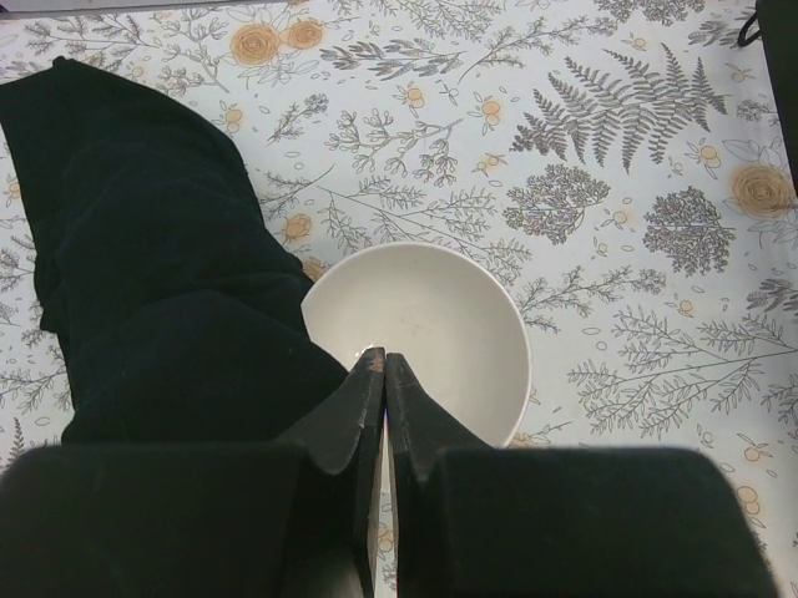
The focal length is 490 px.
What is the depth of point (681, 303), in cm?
31.8
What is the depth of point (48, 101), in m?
0.37
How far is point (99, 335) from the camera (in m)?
0.24
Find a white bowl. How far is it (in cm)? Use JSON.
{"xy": [417, 299], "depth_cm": 26.7}
